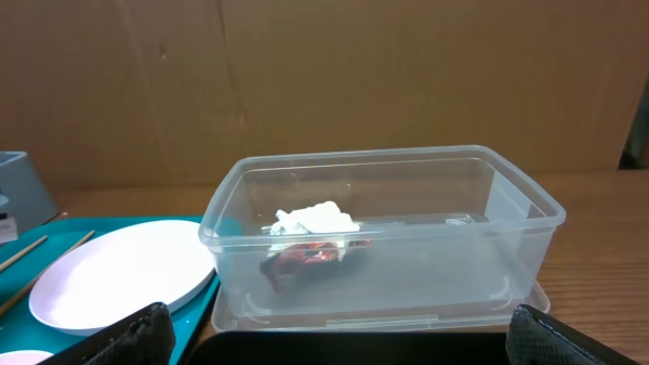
I'm aiming for the pale round plate seen at (145,265): left or right from here? Format: JSON
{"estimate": "left"}
The pale round plate seen at (145,265): still ahead of the fingertips after they advance 20 centimeters in the direction they face? Format: JSON
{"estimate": true}
